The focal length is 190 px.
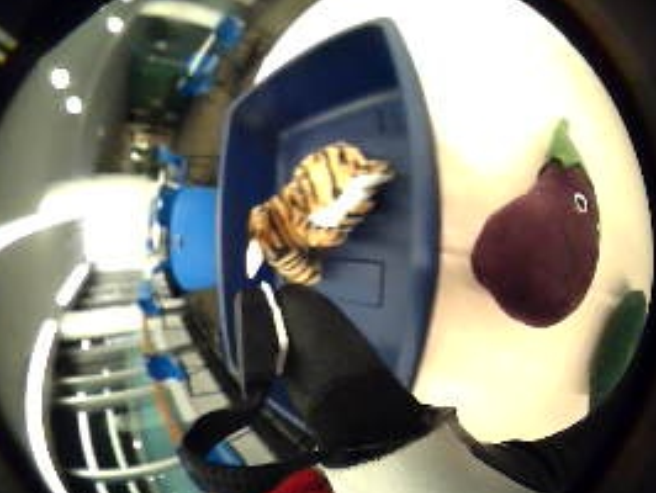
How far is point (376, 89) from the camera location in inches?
8.32

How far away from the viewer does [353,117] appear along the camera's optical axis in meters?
0.243

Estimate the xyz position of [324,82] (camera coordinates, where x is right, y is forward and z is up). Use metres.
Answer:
(0.007, 0.209, 0.222)

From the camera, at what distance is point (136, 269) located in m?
3.375

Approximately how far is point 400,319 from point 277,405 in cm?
17.3

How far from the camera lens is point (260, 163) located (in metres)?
0.286

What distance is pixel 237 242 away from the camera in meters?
0.258

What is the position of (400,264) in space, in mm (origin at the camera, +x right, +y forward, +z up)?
(83, 215, -21)

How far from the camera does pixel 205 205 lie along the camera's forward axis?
651 mm

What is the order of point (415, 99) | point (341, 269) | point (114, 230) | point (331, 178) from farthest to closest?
1. point (114, 230)
2. point (341, 269)
3. point (331, 178)
4. point (415, 99)

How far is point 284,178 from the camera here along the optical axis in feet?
1.011

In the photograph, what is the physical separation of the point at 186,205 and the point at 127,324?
359.1 cm

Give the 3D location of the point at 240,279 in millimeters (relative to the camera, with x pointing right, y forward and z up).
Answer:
(-126, 258, -50)

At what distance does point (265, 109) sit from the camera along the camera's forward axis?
0.825 feet

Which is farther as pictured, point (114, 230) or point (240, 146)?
point (114, 230)

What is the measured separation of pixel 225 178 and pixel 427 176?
25.4 cm

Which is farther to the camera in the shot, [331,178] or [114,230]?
[114,230]

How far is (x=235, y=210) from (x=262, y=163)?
0.318 ft

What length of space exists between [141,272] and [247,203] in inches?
227.42

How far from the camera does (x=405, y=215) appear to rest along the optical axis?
0.694 feet

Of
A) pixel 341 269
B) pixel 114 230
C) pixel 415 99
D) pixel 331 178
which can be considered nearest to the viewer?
pixel 415 99

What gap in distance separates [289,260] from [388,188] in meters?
0.142

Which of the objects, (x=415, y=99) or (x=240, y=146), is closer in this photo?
(x=415, y=99)
